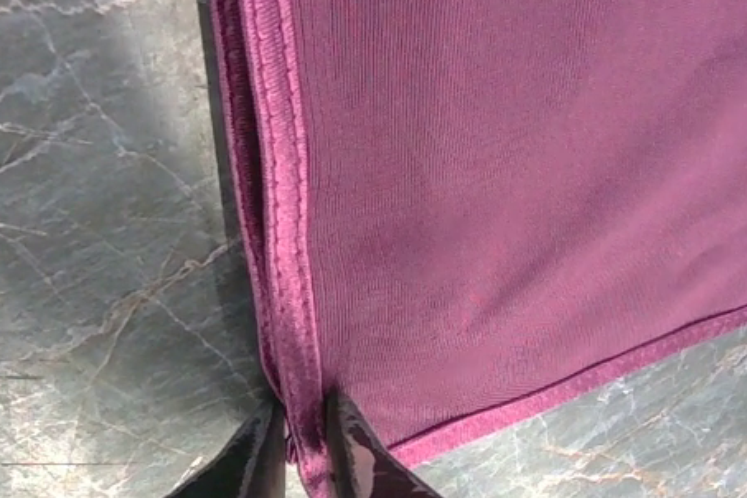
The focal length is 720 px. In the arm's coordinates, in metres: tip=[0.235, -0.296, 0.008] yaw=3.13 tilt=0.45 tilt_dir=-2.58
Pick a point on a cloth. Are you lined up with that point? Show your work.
Cloth: at (597, 131)
Spot straight below the gripper: (295, 402)
Gap right in the image: about 0.061 m
Gap up in the image: about 0.052 m
Image right, in the arm's axes = (cos(yaw), sin(yaw)) = (cos(3.13), sin(3.13)) = (-1.000, 0.012)
Image up, in the arm's axes = (-sin(yaw), cos(yaw)) = (-0.012, -1.000)
Move = gap right * image right + gap up * image up = 0.061 * (-1.000, 0.012) + 0.052 * (-0.012, -1.000) = (-0.062, -0.051) m
Goal = tip + move = (0.235, -0.296) + (-0.062, -0.051) = (0.173, -0.347) m
Length of the move = sqrt((-0.062)^2 + (-0.051)^2) = 0.080 m
Lined up (within 0.02 m)? 0.080 >= 0.02, so no
